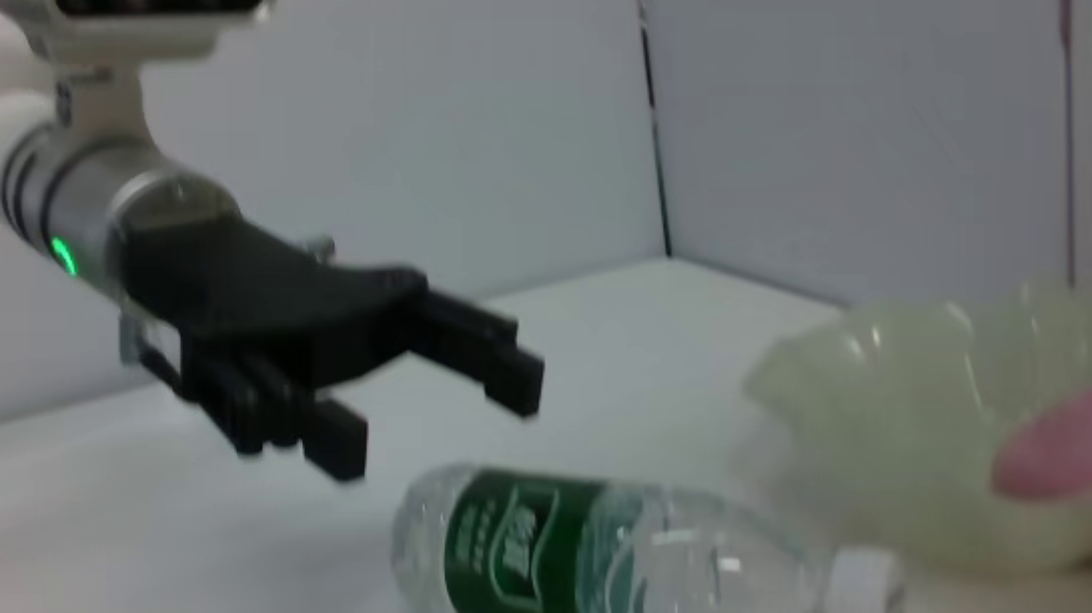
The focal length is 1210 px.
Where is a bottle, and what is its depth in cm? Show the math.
Location: (636, 571)
Opposite edges: (393, 546), (903, 603)
Apparent size = sqrt((903 - 393)^2 + (603 - 546)^2) = 513 px
Real size ≈ 18.1 cm
Depth = focal length * real size / apparent size = 1210 * 18.1 / 513 = 42.7 cm
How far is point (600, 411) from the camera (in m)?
0.67
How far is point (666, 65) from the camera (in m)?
0.92
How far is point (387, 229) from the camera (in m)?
0.90
